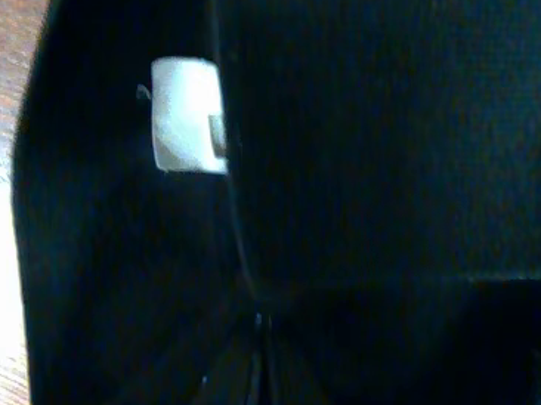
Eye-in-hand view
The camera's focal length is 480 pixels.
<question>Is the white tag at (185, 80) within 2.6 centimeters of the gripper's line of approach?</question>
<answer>no</answer>
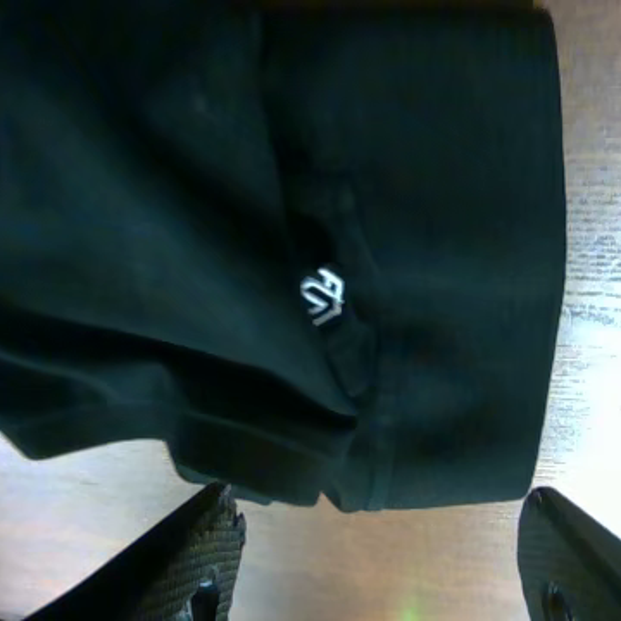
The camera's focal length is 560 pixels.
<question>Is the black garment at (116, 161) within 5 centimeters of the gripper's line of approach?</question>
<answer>no</answer>
